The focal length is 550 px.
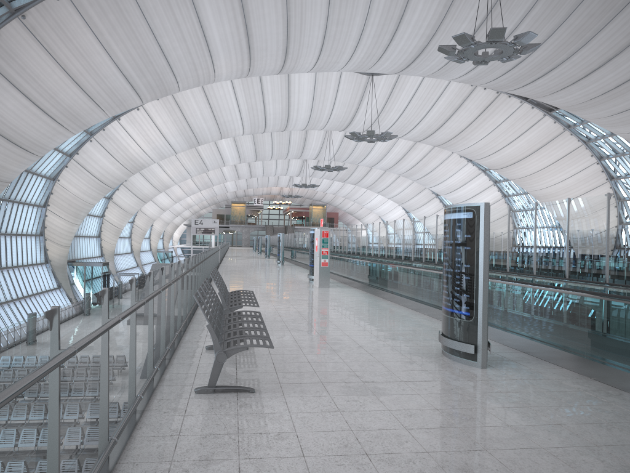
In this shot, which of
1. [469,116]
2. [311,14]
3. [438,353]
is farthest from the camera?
[469,116]

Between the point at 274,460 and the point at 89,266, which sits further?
the point at 89,266

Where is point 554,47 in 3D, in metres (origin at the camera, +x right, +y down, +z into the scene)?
(12.64, -9.97, 28.84)

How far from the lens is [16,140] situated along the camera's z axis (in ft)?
86.7

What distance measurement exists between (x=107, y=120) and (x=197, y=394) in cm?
3876

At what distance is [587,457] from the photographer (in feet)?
11.8

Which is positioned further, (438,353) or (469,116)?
(469,116)

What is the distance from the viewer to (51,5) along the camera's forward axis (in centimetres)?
2199

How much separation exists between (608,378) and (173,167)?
5962 cm

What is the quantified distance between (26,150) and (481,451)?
29.1 metres

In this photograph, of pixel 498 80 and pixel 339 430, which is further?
pixel 498 80

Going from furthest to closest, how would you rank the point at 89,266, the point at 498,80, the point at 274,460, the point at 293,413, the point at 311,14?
the point at 89,266 → the point at 498,80 → the point at 311,14 → the point at 293,413 → the point at 274,460

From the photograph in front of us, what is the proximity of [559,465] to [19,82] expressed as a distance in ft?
87.1

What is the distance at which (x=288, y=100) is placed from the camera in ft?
143

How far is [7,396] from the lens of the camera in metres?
1.70

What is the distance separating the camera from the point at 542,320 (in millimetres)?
6947

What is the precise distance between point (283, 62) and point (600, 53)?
665 inches

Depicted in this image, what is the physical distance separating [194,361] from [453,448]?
3410mm

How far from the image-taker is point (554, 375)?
19.4 ft

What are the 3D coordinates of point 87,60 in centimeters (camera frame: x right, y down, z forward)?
(-1029, -795, 2471)

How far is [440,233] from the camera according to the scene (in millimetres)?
14449

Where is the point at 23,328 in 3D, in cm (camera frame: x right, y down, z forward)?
(-112, 35, 210)

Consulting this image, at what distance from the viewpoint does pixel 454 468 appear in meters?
3.38
